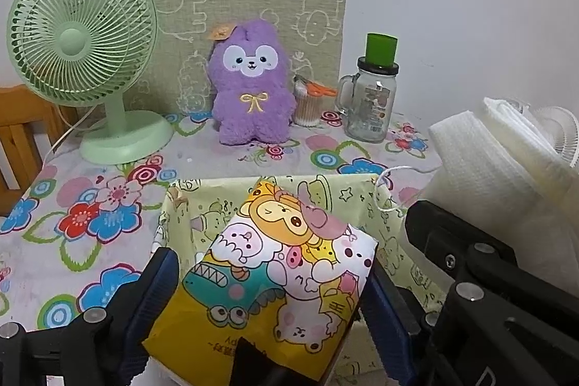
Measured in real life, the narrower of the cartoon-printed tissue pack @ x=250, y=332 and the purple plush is the cartoon-printed tissue pack.
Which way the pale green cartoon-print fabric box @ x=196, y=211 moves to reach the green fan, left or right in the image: left.
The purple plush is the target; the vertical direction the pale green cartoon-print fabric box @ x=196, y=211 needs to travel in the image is up.
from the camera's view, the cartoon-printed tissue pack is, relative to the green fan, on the right.
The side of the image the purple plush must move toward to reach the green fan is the left.
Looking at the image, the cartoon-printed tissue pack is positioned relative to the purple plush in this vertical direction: down.
